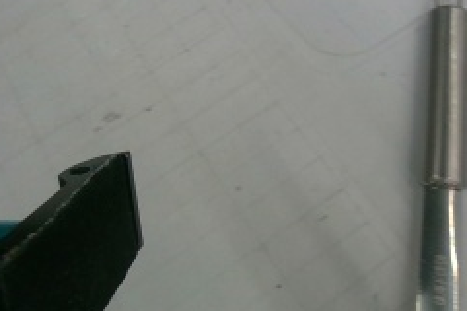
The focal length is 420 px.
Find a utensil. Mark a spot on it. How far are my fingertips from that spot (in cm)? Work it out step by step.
Where the fingertips would meet: pixel (326, 173), depth ~ 11.2 cm
Utensil: pixel (446, 92), depth ~ 21.1 cm
Forward = object depth - fingertip depth = 21.1 - 11.2 = 9.9 cm
Right of the fingertips ~ 6.8 cm
Down from the fingertips ~ -3.5 cm
Total distance = sqrt(forward**2 + right**2 + down**2) = sqrt(9.9**2 + 6.8**2 + (-3.5)**2) = 12.5 cm
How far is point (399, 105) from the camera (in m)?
0.22
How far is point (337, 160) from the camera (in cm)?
21.1
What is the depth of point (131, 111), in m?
0.23
